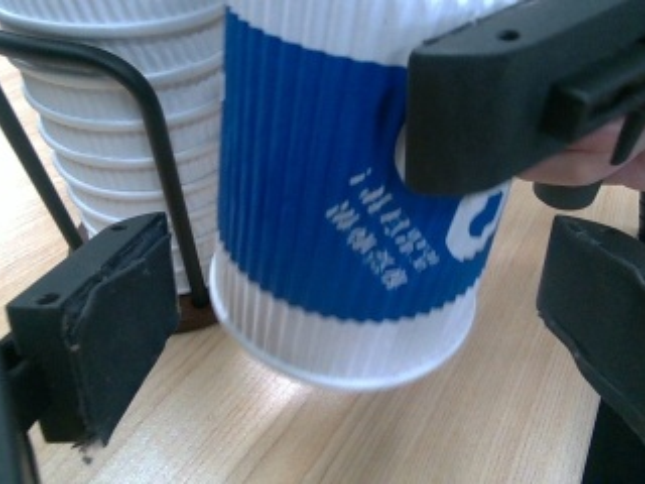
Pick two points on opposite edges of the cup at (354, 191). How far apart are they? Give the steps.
Physical size ≈ 5.9 cm
Edges: (220, 183), (501, 200)
Apparent size = √((501 - 220)² + (200 - 183)²) = 282 px
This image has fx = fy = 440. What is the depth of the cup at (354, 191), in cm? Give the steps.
Depth = focal length × physical size / apparent size = 440 × 5.9 / 282 = 9.2 cm
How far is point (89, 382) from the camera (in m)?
0.068
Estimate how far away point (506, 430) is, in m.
0.186
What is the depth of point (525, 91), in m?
0.055
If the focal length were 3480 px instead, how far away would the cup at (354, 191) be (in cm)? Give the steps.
Depth = focal length × physical size / apparent size = 3480 × 5.9 / 282 = 72.8 cm
